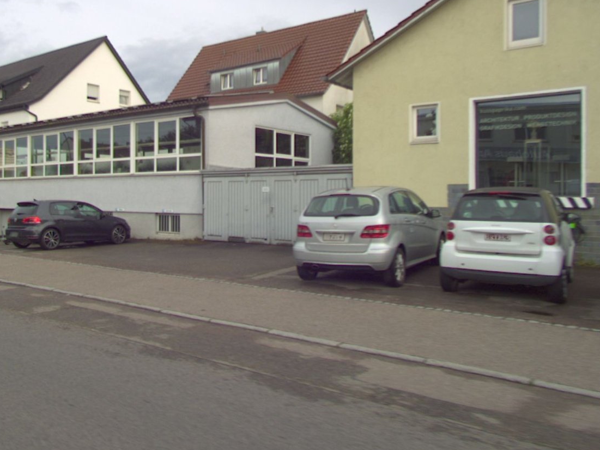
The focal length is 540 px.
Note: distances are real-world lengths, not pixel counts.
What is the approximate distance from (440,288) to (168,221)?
11.3 m

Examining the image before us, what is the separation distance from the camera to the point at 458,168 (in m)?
12.7

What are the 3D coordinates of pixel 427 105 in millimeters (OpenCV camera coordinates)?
(2857, -2673, 13005)

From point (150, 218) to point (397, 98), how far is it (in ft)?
30.9

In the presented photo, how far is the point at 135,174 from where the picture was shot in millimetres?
18710

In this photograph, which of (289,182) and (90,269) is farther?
(289,182)

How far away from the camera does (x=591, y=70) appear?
1141 centimetres

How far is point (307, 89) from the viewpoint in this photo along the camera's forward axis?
28578 mm

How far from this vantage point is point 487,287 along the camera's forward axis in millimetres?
8797

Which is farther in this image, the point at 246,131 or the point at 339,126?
the point at 339,126

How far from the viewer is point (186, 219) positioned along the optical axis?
17.5 meters

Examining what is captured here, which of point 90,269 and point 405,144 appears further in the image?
point 405,144

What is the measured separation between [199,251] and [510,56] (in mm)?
8858

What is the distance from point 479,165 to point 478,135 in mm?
646

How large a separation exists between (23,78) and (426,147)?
1264 inches

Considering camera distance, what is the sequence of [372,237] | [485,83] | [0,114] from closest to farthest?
[372,237] < [485,83] < [0,114]

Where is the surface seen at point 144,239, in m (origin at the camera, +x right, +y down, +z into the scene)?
(-5.45, 0.52, 18.56)

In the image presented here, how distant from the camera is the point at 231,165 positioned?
58.7ft

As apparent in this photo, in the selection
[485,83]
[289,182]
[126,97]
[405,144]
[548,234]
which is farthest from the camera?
[126,97]

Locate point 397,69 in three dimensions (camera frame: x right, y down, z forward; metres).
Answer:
(2.25, -3.59, 13.25)

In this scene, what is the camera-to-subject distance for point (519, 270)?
8.08m

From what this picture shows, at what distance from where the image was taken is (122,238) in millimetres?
17472

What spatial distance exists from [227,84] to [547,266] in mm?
27026
